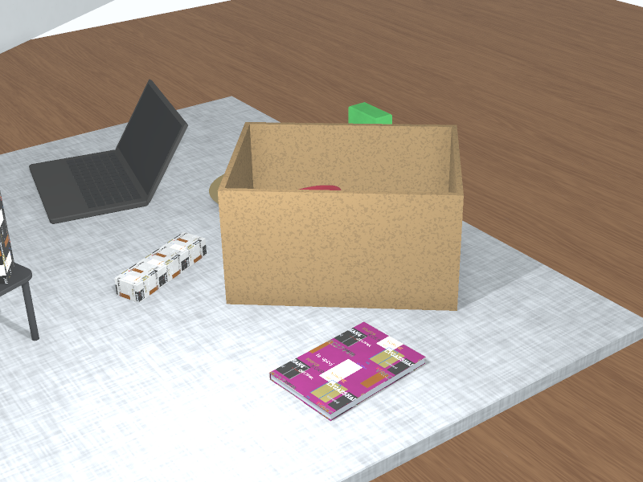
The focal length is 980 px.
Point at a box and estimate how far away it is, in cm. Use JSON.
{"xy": [160, 267], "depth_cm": 175.7}
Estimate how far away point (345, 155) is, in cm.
187.5
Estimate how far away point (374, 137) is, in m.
1.852
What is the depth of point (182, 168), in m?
2.220
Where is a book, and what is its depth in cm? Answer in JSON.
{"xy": [346, 369], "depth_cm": 151.6}
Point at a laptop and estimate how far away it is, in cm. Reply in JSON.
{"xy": [115, 169], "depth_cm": 219.4}
